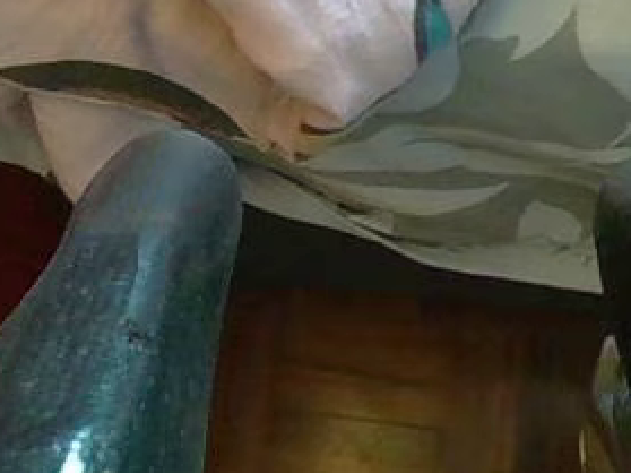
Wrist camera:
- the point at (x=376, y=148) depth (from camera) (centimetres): 38
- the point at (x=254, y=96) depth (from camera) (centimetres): 29
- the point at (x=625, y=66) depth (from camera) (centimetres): 30
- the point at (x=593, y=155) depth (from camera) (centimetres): 35
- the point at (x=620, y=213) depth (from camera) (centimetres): 9
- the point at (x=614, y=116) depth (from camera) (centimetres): 32
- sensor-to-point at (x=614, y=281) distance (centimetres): 10
